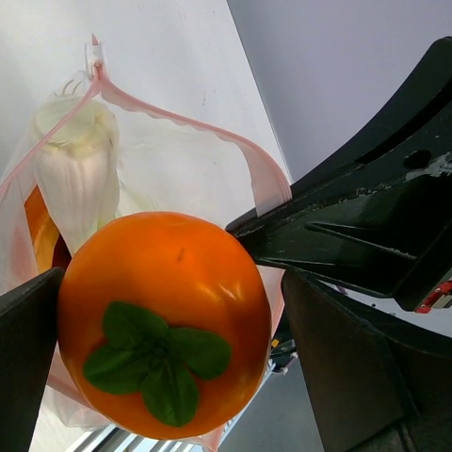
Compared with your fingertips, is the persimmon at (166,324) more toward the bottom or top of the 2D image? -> bottom
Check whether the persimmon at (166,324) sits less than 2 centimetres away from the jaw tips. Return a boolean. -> false
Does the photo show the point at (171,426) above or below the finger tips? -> below
